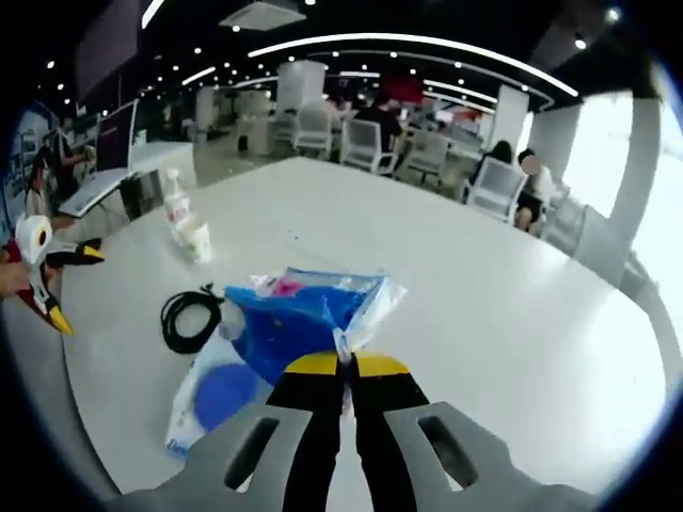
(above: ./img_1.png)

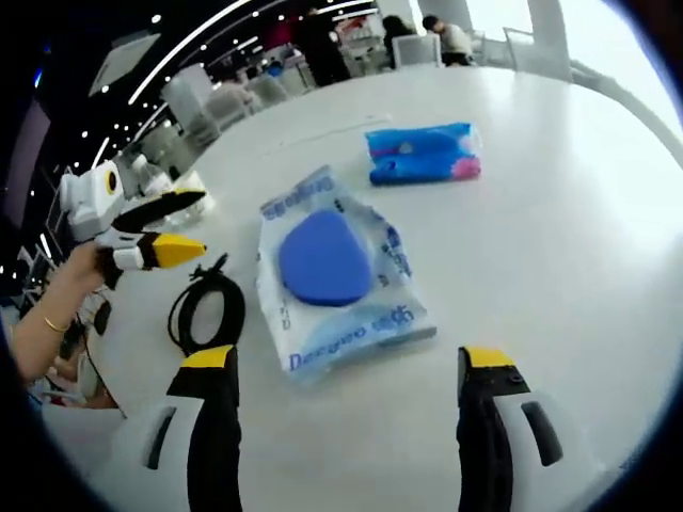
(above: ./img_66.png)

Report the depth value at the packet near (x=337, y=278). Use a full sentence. The packet near (x=337, y=278) appears at a camera distance of 175 mm.
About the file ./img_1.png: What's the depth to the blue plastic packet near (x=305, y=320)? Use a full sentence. The depth of the blue plastic packet near (x=305, y=320) is 133 mm.
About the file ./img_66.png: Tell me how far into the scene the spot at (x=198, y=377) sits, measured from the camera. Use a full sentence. Relative to the camera, the spot at (x=198, y=377) sits at a depth of 69 mm.
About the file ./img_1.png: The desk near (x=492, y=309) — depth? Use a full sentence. The camera sees the desk near (x=492, y=309) at a depth of 363 mm.
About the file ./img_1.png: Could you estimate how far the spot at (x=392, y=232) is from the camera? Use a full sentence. Seen from the camera, the spot at (x=392, y=232) lies at a depth of 551 mm.
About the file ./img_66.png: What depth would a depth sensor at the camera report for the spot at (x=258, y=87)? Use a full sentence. Looking through the camera, the spot at (x=258, y=87) is about 1801 mm away.
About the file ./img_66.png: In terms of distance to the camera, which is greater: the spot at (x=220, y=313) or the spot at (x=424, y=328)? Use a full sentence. Out of the spot at (x=220, y=313) and the spot at (x=424, y=328), the one further from the camera is the spot at (x=220, y=313).
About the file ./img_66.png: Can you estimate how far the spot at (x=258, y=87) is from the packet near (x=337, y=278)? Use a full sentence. The distance of the packet near (x=337, y=278) from the spot at (x=258, y=87) is about 2559 mm.
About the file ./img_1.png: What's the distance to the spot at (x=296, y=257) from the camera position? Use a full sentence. Along the camera's viewing axis, the spot at (x=296, y=257) is 434 mm out.
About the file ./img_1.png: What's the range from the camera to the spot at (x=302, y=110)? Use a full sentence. The spot at (x=302, y=110) appears at a camera distance of 2435 mm.
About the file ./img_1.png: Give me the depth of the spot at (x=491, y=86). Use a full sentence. Relative to the camera, the spot at (x=491, y=86) sits at a depth of 3317 mm.
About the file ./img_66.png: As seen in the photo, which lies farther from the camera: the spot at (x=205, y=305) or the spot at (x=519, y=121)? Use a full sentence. When the spot at (x=205, y=305) and the spot at (x=519, y=121) are compared by camera distance, the farther is the spot at (x=519, y=121).
